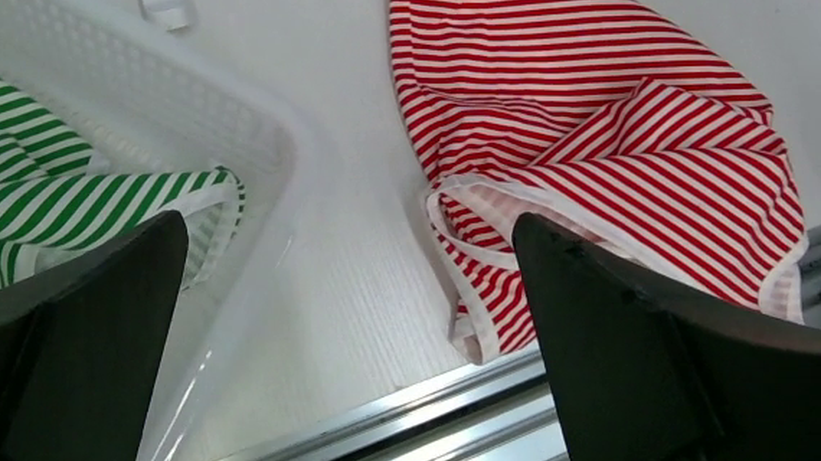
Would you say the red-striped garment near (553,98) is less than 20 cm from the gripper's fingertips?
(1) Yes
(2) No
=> (2)
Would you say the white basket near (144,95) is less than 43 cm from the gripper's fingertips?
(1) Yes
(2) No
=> (1)
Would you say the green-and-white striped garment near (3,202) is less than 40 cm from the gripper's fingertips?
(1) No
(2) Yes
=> (2)
